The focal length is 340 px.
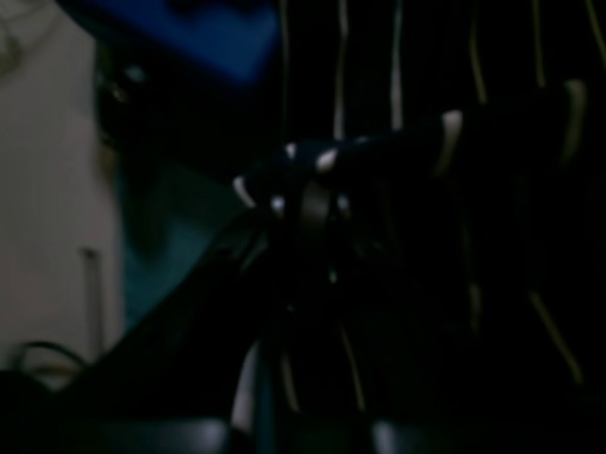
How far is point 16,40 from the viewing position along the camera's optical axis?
0.196 metres

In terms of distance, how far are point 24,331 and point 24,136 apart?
10.7 centimetres

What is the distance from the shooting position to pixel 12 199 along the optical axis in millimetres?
191

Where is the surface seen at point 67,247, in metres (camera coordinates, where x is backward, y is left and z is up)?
(-0.183, 0.125, -0.011)

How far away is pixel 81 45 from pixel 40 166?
0.070m

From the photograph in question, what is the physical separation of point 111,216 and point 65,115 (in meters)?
0.063

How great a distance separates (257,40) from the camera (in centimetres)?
12.7

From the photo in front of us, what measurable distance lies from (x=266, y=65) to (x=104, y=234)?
0.398 ft

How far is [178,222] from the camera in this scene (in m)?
0.172

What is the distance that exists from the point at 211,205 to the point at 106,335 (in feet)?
0.282

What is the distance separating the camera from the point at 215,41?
0.423 feet

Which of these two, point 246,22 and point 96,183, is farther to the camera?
point 96,183

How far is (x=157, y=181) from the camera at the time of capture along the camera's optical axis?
6.91 inches

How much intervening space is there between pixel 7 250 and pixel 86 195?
57 millimetres

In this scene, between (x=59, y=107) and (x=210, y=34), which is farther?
(x=59, y=107)

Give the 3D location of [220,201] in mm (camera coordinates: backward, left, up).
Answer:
(-169, 40, 13)

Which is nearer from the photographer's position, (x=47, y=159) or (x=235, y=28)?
(x=235, y=28)

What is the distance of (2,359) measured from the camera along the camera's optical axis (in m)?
0.186

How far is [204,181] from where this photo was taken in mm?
171

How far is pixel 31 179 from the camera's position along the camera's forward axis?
0.622 feet

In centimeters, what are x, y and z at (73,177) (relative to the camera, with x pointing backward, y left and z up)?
(-18.5, 12.3, 2.7)
